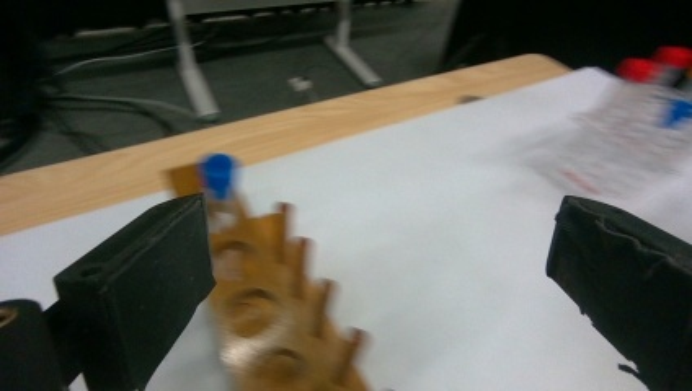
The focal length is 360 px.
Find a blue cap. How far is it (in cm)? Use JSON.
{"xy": [217, 166], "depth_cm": 16.4}
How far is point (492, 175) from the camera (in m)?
0.370
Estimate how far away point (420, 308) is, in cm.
26.0
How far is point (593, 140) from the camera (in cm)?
33.0
